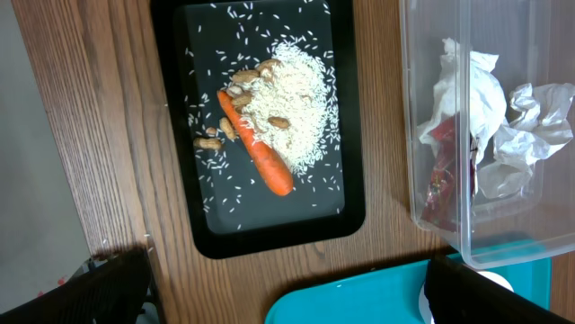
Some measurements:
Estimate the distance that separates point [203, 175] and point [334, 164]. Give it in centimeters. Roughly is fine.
15
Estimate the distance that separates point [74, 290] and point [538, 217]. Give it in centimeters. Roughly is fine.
48
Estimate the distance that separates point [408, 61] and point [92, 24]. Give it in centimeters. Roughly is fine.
33
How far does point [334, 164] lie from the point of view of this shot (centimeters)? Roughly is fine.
34
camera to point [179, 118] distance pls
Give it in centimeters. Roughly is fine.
30
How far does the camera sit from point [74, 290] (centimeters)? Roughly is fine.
6
